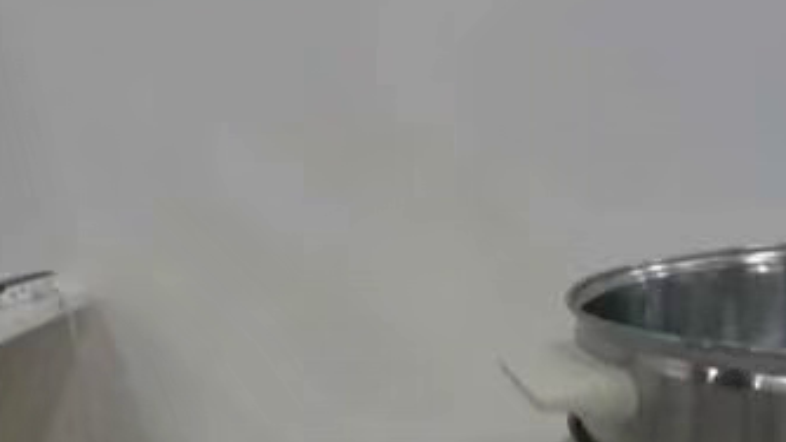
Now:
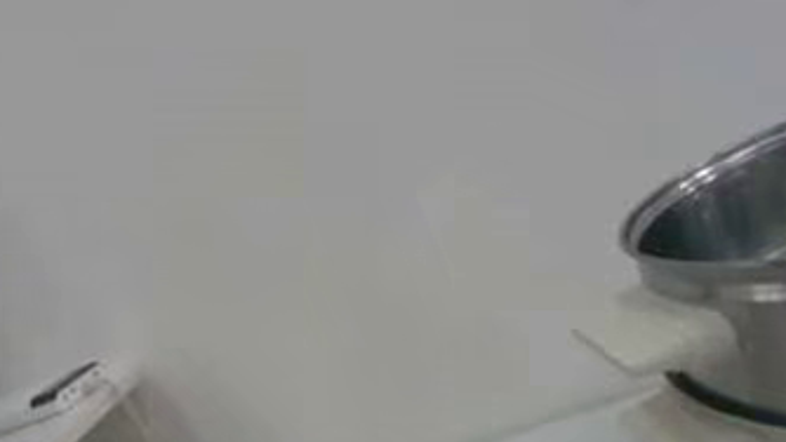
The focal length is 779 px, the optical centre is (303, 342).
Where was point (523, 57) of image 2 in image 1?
[537, 121]
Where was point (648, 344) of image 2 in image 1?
[562, 385]
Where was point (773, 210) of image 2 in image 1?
[705, 326]
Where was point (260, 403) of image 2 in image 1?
[196, 360]
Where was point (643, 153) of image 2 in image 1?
[615, 243]
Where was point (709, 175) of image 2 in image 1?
[660, 271]
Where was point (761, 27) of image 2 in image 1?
[750, 165]
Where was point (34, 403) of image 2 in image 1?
out of view
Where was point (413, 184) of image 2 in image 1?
[402, 202]
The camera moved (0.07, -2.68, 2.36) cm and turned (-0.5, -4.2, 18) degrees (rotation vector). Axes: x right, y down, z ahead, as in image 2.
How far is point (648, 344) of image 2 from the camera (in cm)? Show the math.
Match in image 1: (562, 385)
Lens distortion: small
Corrected for the turn = (562, 385) rotated by (0.5, 4.2, -18) degrees = (626, 286)
Disparity in y = 286 - 344 = -58 px
Pixels from centre = 286 - 342 = -56 px
Depth = (focal length * move down - pixels from centre * move ahead) / disparity = (779 * (-2.68) - (-56) * 2.36) / (-58) = (-2087.72 - (-132.16)) / (-58) = -1955.56 / (-58) = 33.7 cm
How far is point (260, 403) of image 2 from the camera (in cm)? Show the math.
Match in image 1: (196, 360)
Lens distortion: small
Corrected for the turn = (196, 360) rotated by (0.5, 4.2, -18) degrees = (262, 376)
Disparity in y = 376 - 403 = -27 px
Pixels from centre = 376 - 342 = 34 px
Depth = (focal length * move down - pixels from centre * move ahead) / disparity = (779 * (-2.68) - 34 * 2.36) / (-27) = (-2087.72 - 80.24) / (-27) = -2167.96 / (-27) = 80.3 cm
